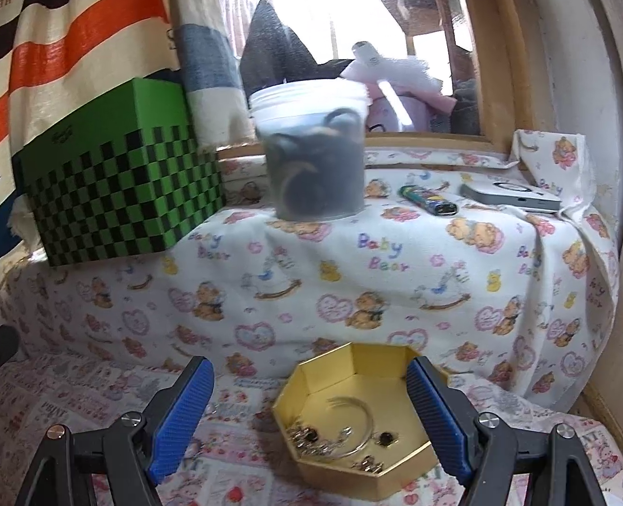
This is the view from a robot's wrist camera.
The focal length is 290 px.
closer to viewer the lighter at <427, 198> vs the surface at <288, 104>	the surface at <288, 104>
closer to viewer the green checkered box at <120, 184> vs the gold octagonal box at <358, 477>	the gold octagonal box
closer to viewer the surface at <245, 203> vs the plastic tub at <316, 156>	the plastic tub at <316, 156>
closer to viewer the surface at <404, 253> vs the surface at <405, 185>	the surface at <404, 253>
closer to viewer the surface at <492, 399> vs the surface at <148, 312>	the surface at <492, 399>
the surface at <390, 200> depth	26.1 cm
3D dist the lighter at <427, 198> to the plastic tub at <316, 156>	9.7 cm
